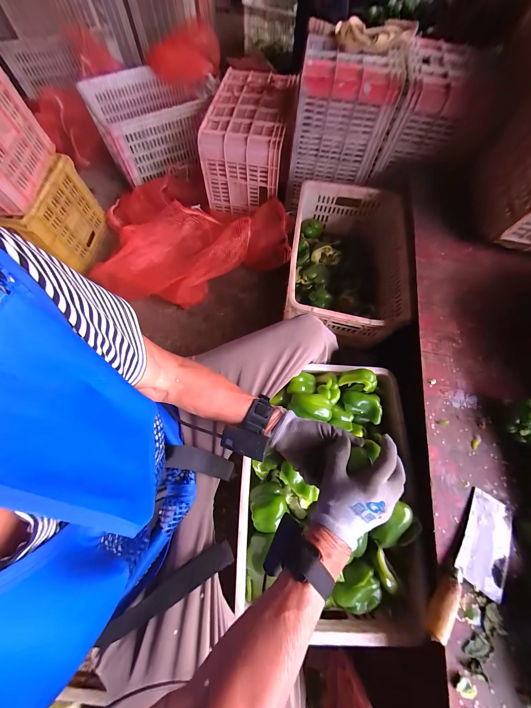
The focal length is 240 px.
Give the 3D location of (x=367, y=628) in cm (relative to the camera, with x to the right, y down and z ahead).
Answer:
(18.8, 50.8, 44.4)

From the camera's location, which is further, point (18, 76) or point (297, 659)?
point (18, 76)

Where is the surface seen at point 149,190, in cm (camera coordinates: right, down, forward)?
(-55.8, -79.0, 115.7)

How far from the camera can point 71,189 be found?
3.037ft

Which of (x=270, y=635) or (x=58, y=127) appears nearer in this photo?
(x=270, y=635)

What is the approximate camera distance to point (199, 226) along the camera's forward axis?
3.636 feet

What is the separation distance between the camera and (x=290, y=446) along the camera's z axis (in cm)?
37.3

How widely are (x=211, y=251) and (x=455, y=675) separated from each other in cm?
138.4

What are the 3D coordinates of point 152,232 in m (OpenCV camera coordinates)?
(-0.590, -0.635, 1.250)

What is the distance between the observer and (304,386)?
0.565m

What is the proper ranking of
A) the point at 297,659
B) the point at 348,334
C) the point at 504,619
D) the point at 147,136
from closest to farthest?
the point at 297,659 → the point at 504,619 → the point at 348,334 → the point at 147,136

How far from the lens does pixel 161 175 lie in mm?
1183

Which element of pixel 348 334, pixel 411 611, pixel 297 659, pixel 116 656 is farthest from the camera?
pixel 348 334

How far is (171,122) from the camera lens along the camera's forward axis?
1012 mm

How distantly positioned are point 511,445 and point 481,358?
195mm

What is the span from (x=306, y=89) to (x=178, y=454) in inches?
42.85

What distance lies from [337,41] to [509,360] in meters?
1.072

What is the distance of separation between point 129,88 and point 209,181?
0.852 m

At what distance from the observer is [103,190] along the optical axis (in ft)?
4.072

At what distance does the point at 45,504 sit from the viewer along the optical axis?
141 mm

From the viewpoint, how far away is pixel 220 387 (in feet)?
1.259

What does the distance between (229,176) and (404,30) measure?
0.739 m

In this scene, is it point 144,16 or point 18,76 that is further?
point 144,16
